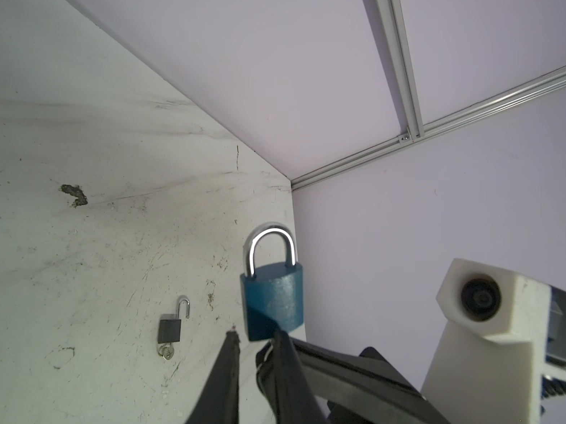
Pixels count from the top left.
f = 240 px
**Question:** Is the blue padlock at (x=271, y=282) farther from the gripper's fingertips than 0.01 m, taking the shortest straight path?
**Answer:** yes

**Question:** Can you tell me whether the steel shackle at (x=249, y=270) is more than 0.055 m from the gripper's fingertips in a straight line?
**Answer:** no

